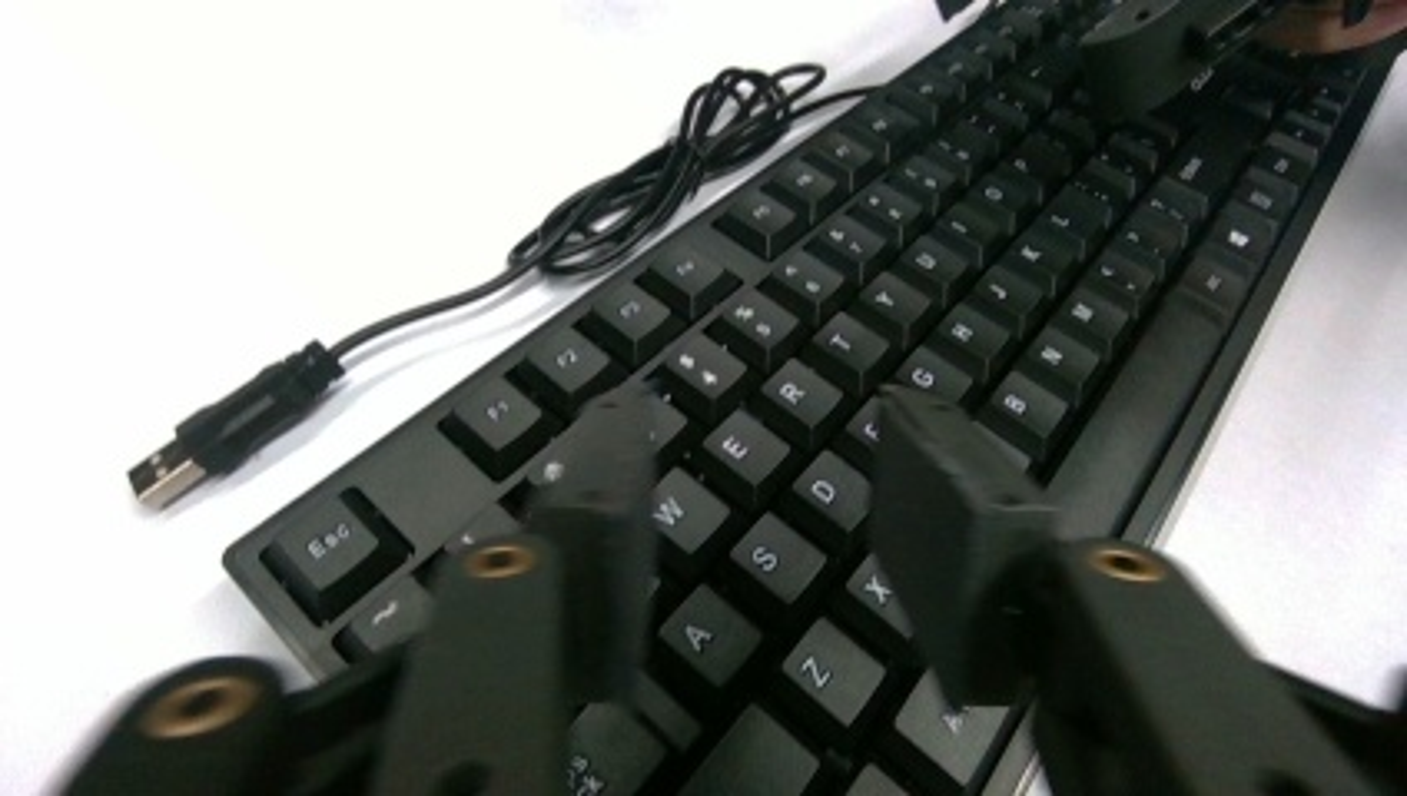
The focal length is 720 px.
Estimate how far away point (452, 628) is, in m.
0.061
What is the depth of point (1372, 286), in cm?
21.7
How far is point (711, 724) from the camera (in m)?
0.118
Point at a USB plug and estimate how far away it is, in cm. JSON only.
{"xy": [237, 422], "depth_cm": 15.1}
